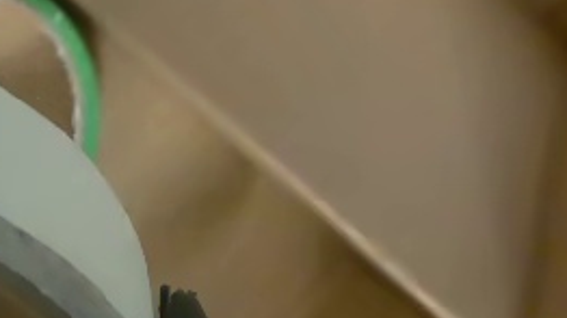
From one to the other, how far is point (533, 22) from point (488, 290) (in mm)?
110

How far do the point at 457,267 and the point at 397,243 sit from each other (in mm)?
19

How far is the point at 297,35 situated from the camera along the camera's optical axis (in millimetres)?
184

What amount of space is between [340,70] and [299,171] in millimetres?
36

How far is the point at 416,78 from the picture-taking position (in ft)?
0.68

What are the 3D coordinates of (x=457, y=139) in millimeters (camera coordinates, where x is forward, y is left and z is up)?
(208, -46, 6)

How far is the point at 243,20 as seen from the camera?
0.17 metres

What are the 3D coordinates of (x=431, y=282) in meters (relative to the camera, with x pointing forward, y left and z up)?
(0.182, -0.033, -0.028)

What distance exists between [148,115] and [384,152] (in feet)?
0.31

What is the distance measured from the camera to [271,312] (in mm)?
274

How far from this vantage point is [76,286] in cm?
7.0

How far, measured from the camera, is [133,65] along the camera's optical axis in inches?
9.55

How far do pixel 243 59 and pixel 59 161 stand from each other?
0.09m

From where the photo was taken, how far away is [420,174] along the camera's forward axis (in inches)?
7.62

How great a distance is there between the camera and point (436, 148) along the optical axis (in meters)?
0.20

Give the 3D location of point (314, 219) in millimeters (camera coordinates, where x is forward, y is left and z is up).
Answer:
(272, -10, -22)

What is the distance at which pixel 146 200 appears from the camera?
9.95 inches
